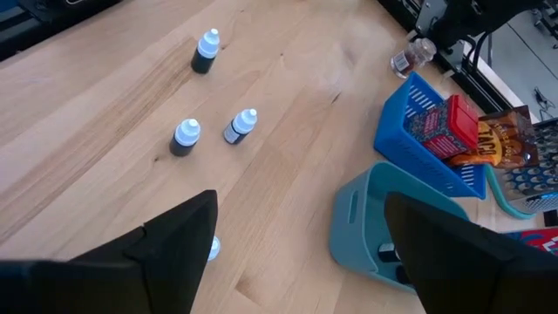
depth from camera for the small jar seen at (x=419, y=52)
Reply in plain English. Judging by eye, the small jar seen at (x=419, y=52) is 0.426 metres from the camera.
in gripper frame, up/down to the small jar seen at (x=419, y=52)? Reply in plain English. Aligning the fingers with the small jar seen at (x=419, y=52), as seen in the wrist camera, takes a vertical move of 0.051 metres up.
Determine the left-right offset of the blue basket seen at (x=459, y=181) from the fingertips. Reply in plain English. Lining my fingers up with the blue basket seen at (x=459, y=181) takes a sideways move of 0.204 metres to the right.
